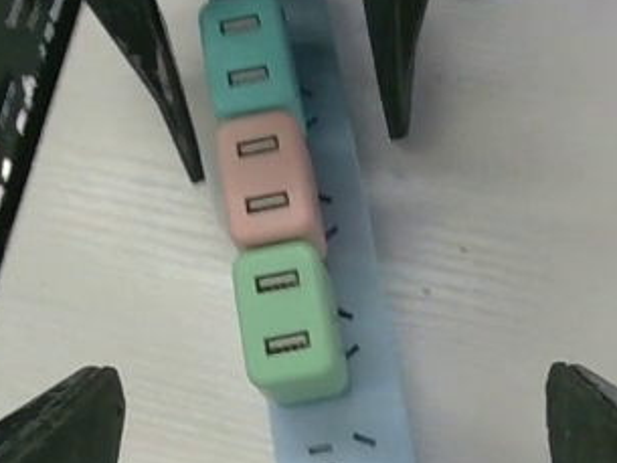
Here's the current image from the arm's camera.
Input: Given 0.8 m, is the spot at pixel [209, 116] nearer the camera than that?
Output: yes
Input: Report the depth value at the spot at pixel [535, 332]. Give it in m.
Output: about 0.305 m
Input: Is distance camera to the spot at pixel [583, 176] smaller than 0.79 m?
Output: yes
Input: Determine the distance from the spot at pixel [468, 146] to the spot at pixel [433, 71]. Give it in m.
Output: about 0.034 m
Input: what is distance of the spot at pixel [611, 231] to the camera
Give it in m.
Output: about 0.314 m
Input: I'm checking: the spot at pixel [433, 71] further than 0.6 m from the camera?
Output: no
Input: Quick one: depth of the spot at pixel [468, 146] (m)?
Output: about 0.331 m
